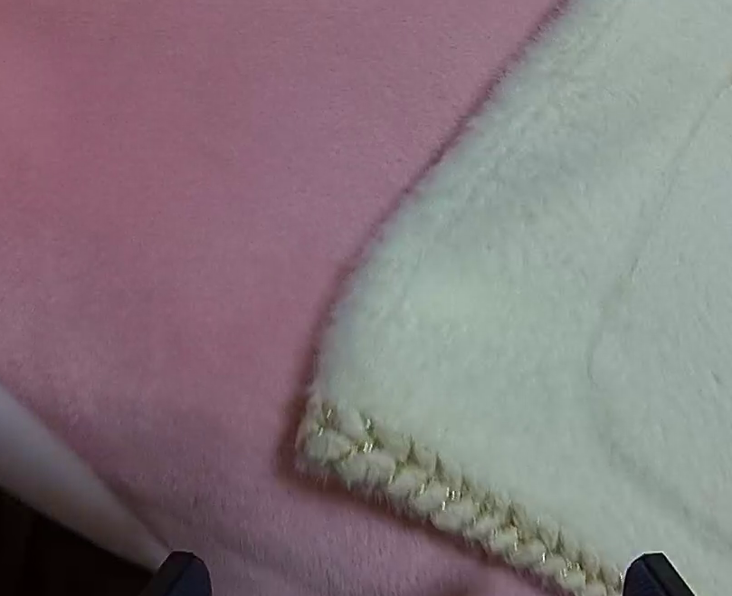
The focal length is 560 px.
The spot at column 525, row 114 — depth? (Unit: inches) 7.7
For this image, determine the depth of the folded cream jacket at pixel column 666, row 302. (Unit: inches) 7.2
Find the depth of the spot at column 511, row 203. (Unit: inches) 7.2
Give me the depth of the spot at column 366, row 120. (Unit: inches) 7.4
